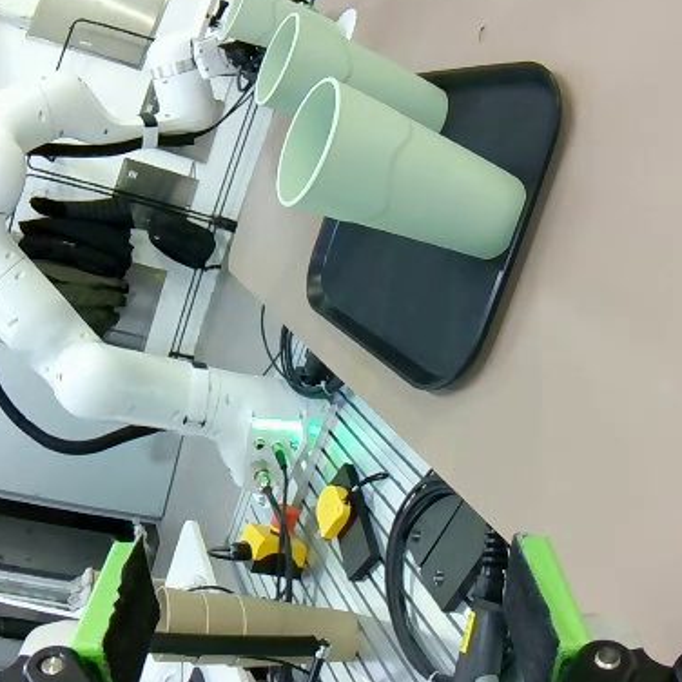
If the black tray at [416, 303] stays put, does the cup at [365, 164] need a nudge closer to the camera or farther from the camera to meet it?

Farther.

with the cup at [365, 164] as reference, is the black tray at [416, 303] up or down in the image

Down.

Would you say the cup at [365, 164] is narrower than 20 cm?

Yes.

